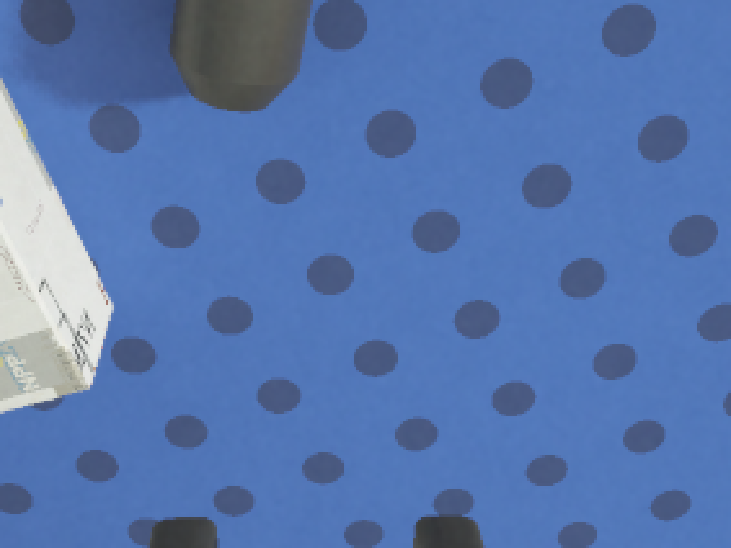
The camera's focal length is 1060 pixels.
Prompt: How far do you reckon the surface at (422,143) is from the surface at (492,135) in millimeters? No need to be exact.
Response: 14 mm.

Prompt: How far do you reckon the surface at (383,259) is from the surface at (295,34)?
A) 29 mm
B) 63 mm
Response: B

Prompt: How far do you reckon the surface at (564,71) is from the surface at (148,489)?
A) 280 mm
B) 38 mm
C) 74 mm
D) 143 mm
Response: D

